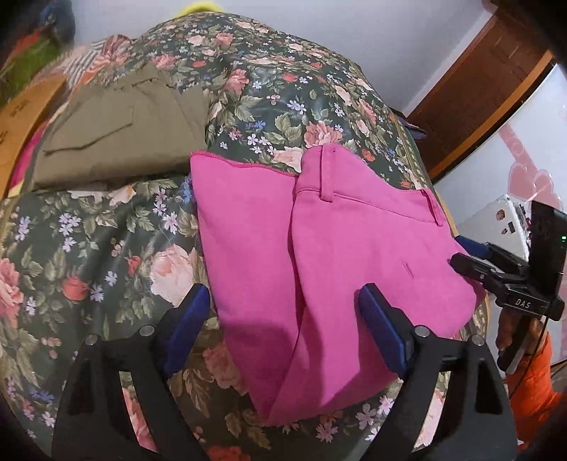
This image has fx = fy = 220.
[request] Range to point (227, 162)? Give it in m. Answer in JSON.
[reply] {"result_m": 0.146}
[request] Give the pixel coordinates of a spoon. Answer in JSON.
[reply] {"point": null}
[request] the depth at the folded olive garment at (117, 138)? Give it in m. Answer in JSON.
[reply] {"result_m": 0.154}
